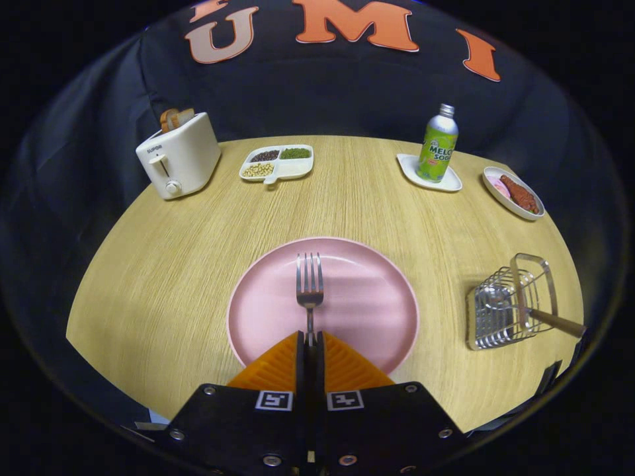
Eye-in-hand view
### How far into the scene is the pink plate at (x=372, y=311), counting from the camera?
around 0.219m

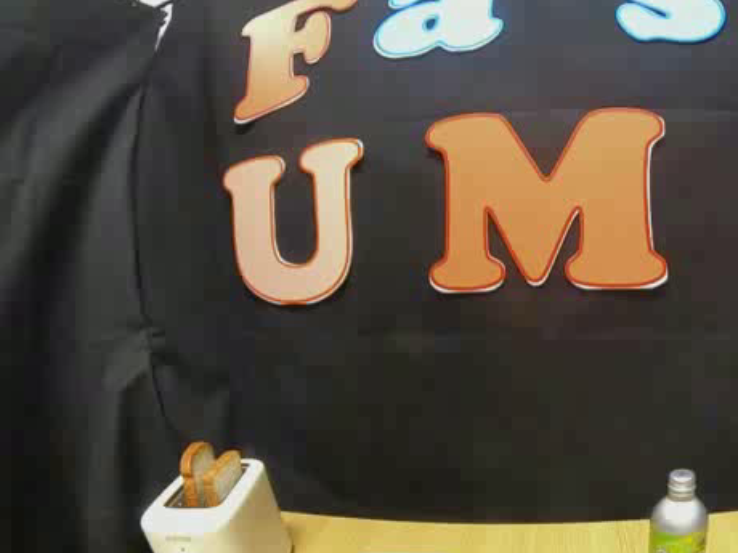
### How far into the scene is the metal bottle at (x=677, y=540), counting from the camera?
around 0.363m

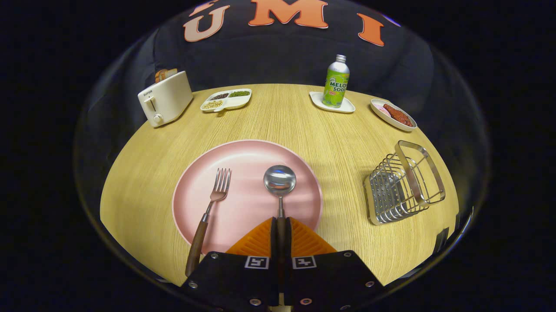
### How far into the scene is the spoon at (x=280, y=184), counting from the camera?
around 0.178m

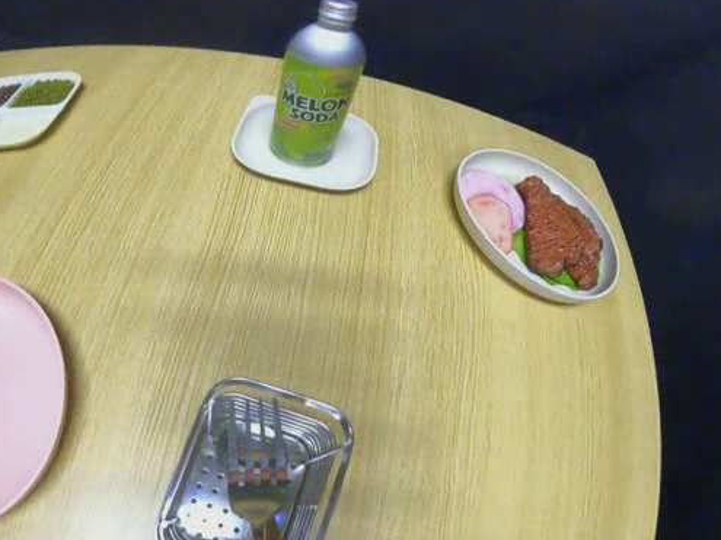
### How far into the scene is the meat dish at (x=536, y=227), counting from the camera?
around 0.445m

